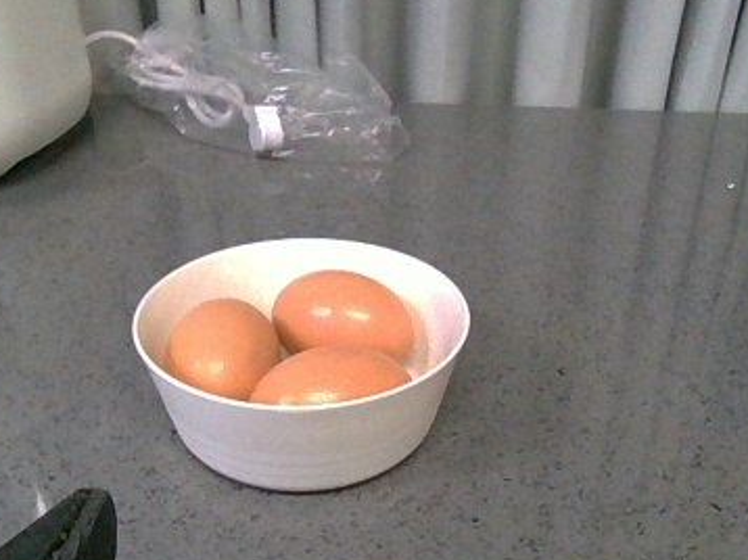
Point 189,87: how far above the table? 3.1 centimeters
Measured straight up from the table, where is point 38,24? 9.6 centimeters
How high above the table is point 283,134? 1.8 centimeters
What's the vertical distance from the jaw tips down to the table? 12.3 centimeters
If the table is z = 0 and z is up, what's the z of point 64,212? 0.0 centimeters
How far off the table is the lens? 19.4 centimeters
